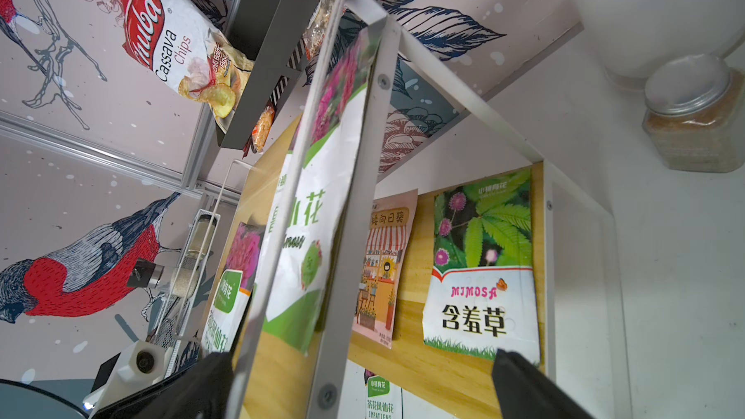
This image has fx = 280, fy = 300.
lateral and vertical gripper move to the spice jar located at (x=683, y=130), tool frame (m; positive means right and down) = (+0.26, -0.04)
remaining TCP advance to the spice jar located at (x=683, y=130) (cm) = 16
